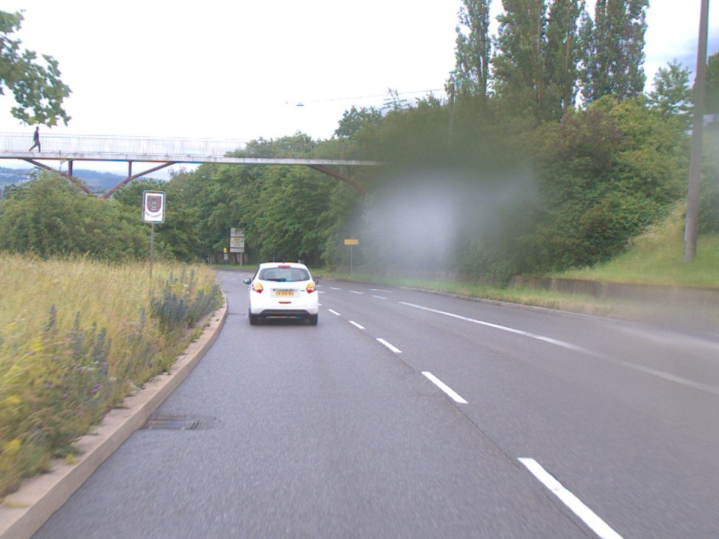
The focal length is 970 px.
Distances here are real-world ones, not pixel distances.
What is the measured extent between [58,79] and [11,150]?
58300 millimetres

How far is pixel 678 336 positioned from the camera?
2113cm

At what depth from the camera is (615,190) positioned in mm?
38639

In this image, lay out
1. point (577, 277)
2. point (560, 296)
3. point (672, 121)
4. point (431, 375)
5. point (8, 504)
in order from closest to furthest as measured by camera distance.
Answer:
point (8, 504) < point (431, 375) < point (560, 296) < point (577, 277) < point (672, 121)

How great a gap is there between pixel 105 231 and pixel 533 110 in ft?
120

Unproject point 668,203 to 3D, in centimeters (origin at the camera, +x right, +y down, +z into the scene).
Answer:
(1233, -252, 3897)

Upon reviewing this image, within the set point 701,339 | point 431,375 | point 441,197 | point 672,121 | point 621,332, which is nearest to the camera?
point 431,375

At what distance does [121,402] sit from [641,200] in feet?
105

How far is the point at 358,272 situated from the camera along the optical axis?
74.0 metres

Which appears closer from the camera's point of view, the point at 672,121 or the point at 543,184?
the point at 543,184

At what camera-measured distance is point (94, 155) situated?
65.5m

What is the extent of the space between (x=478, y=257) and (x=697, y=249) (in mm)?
16307

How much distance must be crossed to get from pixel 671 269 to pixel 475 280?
56.4 ft

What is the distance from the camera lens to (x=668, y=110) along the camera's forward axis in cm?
4999

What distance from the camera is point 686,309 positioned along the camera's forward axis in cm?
2371

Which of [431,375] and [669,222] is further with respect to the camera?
[669,222]

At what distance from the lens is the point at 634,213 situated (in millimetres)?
37218

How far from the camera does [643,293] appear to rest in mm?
28611

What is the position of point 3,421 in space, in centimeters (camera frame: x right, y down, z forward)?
(-238, 97, 648)

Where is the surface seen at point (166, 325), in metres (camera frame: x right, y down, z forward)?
(-3.05, 0.83, 15.33)

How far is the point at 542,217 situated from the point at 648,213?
14.7 ft

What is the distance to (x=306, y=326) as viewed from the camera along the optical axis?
23598 millimetres

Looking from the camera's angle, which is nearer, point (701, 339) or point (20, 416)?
point (20, 416)
